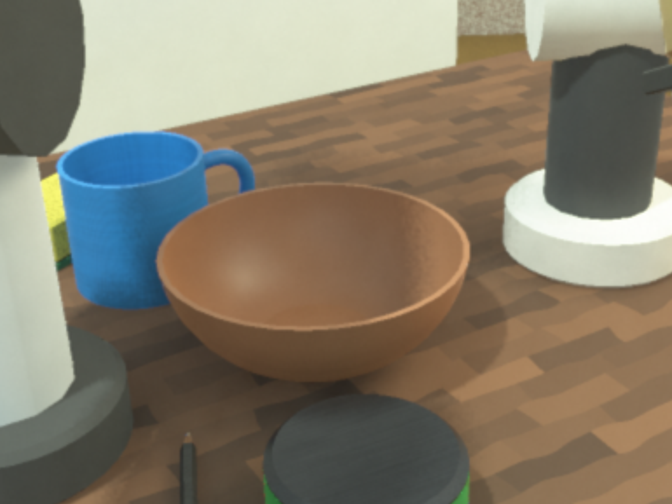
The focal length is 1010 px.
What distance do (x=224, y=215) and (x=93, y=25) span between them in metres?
0.43

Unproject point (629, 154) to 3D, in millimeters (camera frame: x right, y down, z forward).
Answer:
(166, -55, 577)

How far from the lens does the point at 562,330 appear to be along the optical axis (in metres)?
0.56

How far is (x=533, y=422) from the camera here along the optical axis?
19.15 inches

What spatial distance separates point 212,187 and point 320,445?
0.35m

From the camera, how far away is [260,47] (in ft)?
3.38

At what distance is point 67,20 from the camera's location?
403mm

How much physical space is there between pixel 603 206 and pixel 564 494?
206 millimetres

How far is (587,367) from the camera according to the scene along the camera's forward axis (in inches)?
20.71

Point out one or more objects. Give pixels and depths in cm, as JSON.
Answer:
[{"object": "bowl", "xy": [315, 278], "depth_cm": 59.3}]

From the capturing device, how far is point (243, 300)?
22.56 inches

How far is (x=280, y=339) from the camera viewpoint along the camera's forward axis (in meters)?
0.46

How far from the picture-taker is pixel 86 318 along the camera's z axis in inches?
22.86

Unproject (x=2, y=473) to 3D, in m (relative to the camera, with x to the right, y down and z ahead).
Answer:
(-0.140, 0.093, 0.420)
